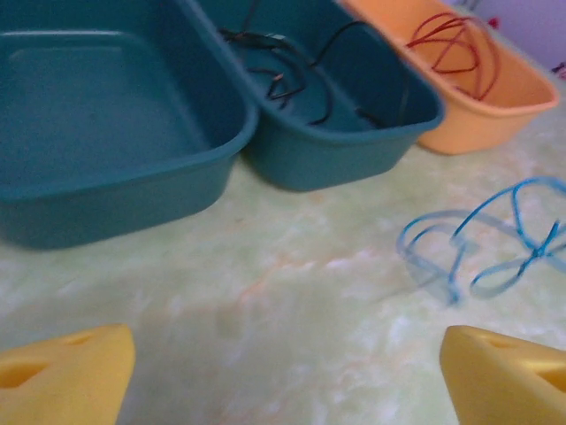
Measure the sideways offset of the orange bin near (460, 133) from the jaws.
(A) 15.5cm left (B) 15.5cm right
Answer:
B
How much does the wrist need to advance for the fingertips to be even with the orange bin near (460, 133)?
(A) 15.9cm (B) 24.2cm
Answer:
B
